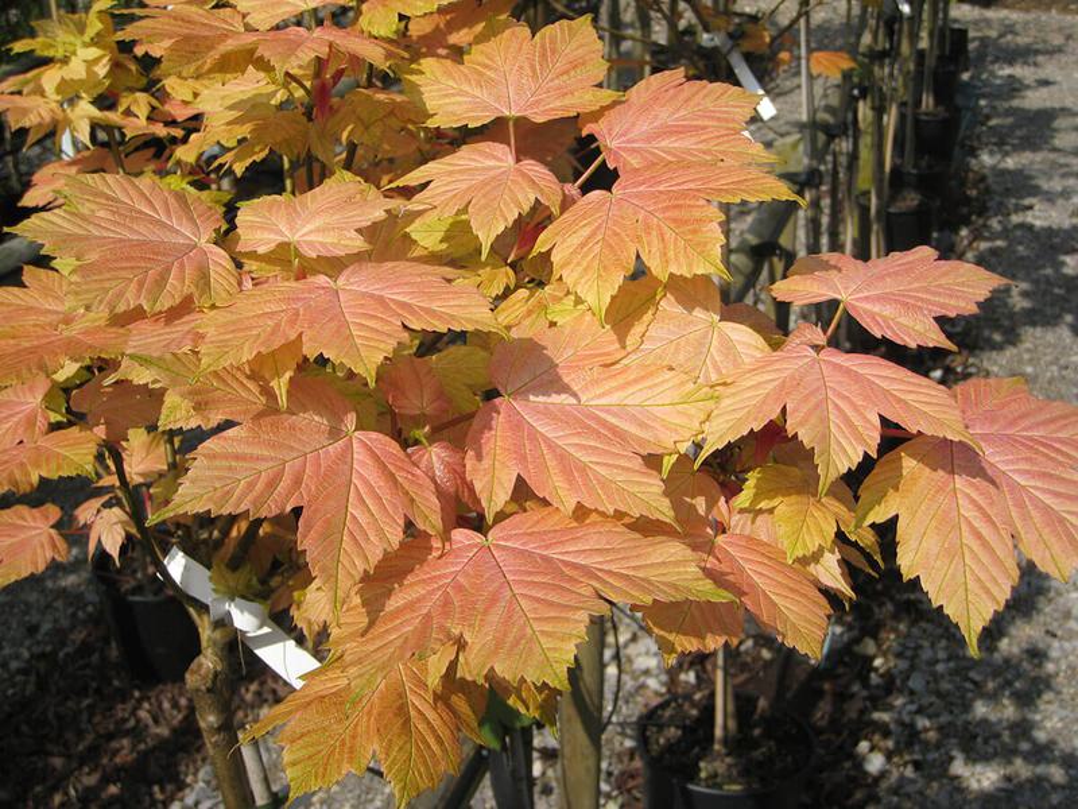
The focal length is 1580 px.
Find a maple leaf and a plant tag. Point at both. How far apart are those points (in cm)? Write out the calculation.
Maple leaf: pixel (514, 596), depth ≈ 54.6 cm
Plant tag: pixel (244, 620), depth ≈ 71.4 cm
Offset across the image ≈ 12.8 cm
Depth offset = 71.4 - 54.6 = 16.8 cm
Total distance = sqrt(offset across the image^2 + depth offset^2) = sqrt(12.8^2 + 16.8^2) = 21.1 cm
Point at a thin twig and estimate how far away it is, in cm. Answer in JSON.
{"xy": [144, 529], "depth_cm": 66.6}
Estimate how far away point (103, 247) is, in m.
0.579
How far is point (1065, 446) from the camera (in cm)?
59.2
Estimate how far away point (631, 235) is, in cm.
59.7
